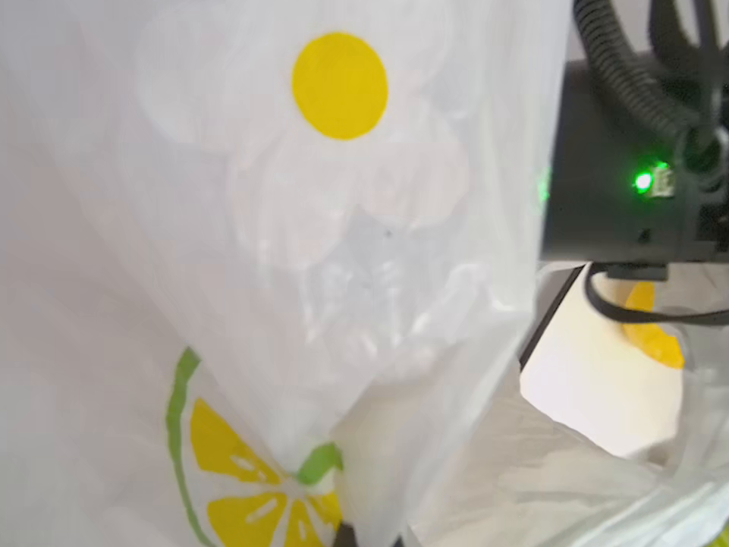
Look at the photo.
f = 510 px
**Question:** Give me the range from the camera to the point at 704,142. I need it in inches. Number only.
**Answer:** 4.7

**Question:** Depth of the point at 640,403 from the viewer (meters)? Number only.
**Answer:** 0.325

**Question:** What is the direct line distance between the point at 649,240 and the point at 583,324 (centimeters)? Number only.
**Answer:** 20.2

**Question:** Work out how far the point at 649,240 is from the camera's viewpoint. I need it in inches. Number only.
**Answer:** 5.2

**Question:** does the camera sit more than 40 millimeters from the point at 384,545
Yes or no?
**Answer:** Yes.

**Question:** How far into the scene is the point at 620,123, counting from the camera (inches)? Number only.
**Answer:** 4.8

